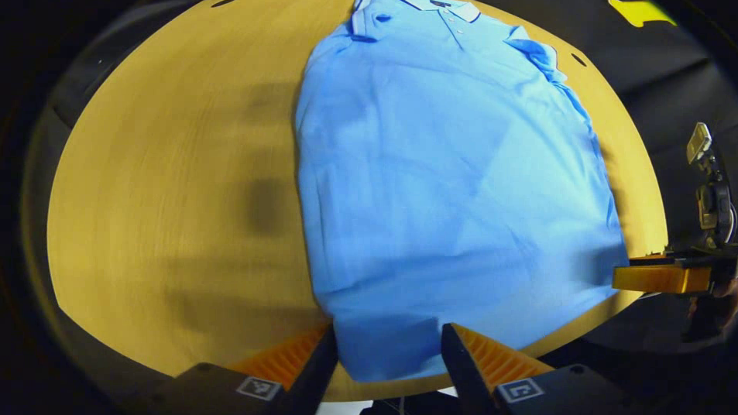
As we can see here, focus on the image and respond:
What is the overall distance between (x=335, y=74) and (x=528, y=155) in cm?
18.7

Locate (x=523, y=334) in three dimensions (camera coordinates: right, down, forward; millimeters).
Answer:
(117, 112, 143)

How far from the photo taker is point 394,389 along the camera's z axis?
0.416 feet

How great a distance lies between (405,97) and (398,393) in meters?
0.26

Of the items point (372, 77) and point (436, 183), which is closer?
point (436, 183)

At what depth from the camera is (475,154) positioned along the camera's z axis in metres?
0.18

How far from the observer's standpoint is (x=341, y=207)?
0.492 feet

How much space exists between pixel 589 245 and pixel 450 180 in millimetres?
170

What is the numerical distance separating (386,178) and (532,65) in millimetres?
336

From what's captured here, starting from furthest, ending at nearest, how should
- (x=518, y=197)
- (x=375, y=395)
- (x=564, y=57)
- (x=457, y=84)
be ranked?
(x=564, y=57) → (x=457, y=84) → (x=518, y=197) → (x=375, y=395)

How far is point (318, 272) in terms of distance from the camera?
0.14 metres

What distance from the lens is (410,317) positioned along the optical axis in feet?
0.45

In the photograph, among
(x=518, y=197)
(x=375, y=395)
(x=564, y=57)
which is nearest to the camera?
(x=375, y=395)

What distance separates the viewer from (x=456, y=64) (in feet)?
0.70

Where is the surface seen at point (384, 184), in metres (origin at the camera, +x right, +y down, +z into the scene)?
(0.009, -0.016, 0.157)

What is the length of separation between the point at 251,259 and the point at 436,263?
0.380 feet

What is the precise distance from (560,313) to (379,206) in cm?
18.8

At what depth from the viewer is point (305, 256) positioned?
14.6 centimetres

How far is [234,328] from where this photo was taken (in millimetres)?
125

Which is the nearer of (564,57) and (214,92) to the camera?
(214,92)

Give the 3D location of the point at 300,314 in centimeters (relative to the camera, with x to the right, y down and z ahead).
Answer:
(-4.3, 7.2, 13.5)

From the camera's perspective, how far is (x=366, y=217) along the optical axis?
0.15 metres

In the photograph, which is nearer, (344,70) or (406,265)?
(406,265)
